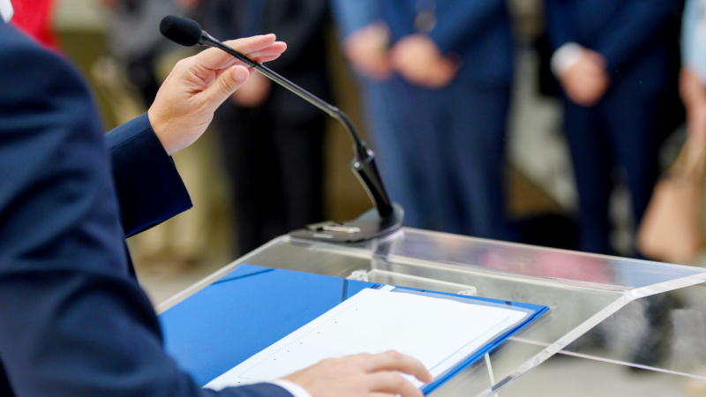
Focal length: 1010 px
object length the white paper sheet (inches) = 12
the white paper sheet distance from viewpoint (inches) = 37
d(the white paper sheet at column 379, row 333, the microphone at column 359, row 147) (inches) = 15
